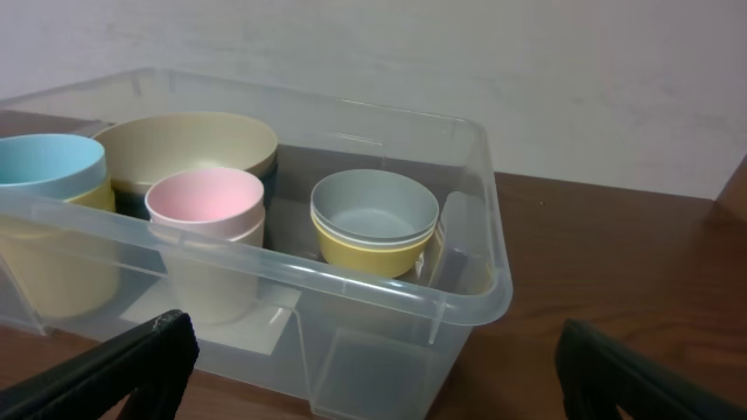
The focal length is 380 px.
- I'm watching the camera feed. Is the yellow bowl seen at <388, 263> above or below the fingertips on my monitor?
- The yellow bowl seen at <388, 263> appears above the fingertips in the picture.
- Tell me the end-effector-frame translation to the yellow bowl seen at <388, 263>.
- The gripper should go 1.3cm right, 9.8cm down and 19.2cm forward.
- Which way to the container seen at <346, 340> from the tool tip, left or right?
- I'd say left.
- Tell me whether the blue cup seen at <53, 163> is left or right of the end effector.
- I'd say left.
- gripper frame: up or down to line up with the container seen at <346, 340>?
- To aim directly at the container seen at <346, 340>, the end effector must shift, in its own frame, down.
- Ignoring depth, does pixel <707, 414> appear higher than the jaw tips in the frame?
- No.
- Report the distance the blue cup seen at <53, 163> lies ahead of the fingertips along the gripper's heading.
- I'd say 17.9cm.
